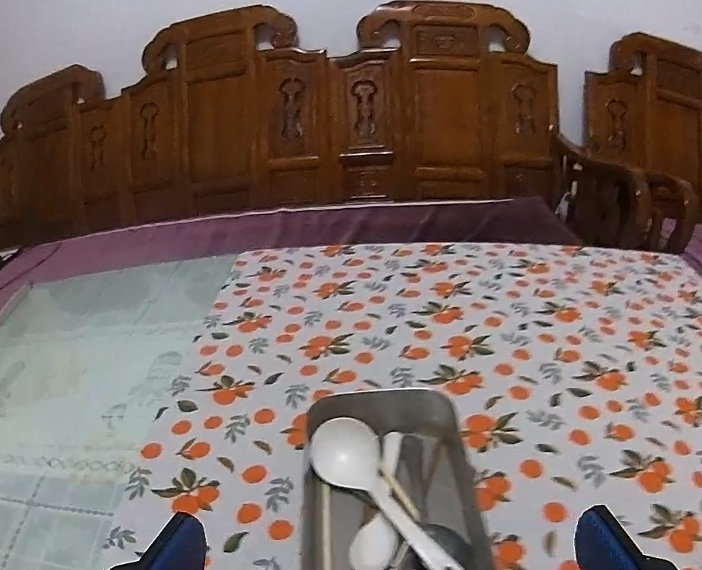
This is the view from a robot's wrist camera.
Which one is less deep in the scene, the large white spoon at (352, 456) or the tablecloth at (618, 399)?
Out of the large white spoon at (352, 456) and the tablecloth at (618, 399), closest to the camera is the large white spoon.
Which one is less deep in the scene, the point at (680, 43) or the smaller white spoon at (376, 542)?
Out of the point at (680, 43) and the smaller white spoon at (376, 542), closest to the camera is the smaller white spoon at (376, 542).
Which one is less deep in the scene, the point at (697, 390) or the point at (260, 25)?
Out of the point at (697, 390) and the point at (260, 25), closest to the camera is the point at (697, 390).
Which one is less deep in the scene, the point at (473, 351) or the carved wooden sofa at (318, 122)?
Out of the point at (473, 351) and the carved wooden sofa at (318, 122), closest to the camera is the point at (473, 351).
